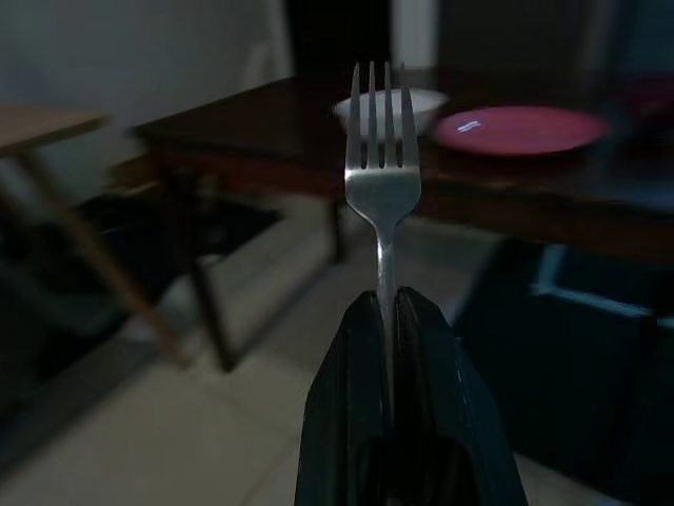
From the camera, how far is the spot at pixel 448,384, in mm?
71 mm
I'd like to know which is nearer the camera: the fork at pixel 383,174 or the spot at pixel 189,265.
the fork at pixel 383,174
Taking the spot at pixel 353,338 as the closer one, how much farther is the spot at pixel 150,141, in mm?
732 mm
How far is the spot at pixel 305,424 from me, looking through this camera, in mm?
72 mm
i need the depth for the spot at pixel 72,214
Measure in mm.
903 mm
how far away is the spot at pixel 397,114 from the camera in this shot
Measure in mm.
139 mm
